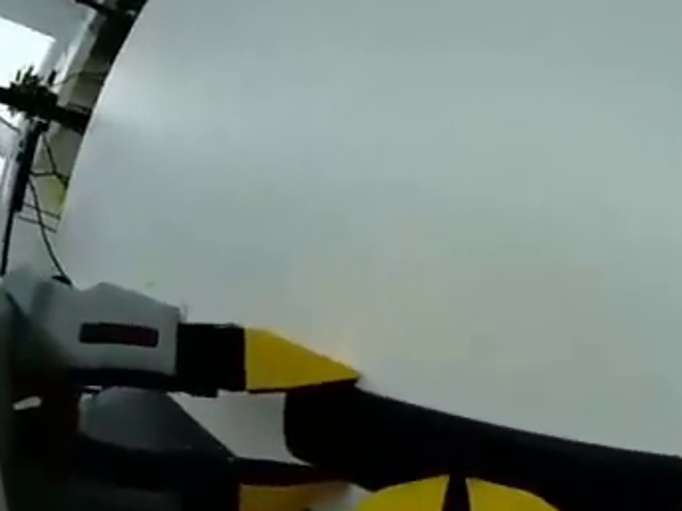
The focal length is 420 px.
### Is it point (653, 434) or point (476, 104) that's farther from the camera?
point (476, 104)

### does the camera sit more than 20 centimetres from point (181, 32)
Yes.

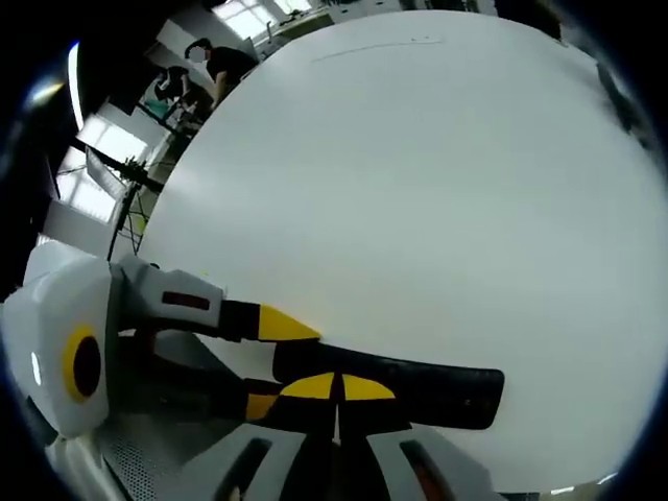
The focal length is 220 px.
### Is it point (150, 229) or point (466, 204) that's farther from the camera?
point (150, 229)

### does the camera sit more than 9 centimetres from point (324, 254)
Yes.

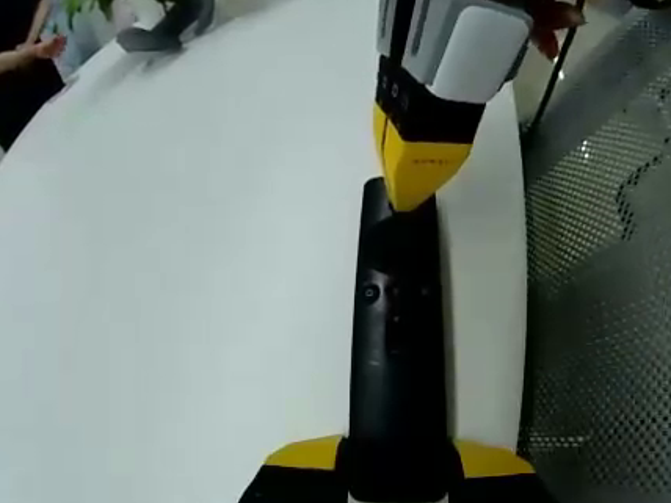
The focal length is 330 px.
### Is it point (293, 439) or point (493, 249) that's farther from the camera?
point (493, 249)

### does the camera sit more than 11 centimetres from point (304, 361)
Yes.

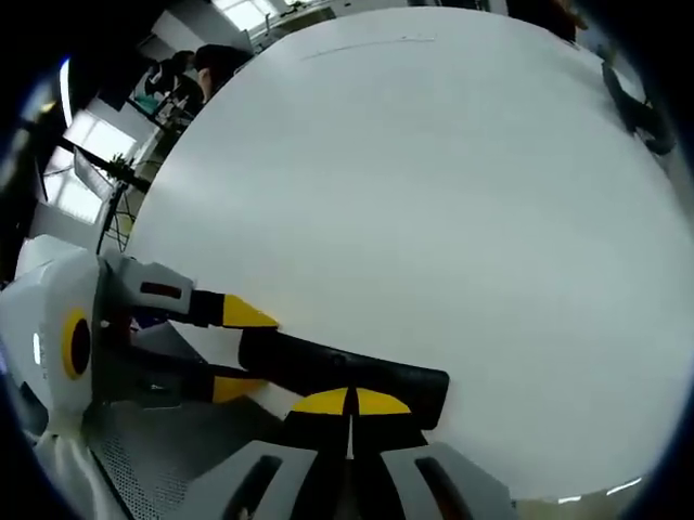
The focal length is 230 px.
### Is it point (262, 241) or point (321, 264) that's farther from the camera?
point (262, 241)

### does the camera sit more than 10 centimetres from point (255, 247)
Yes.

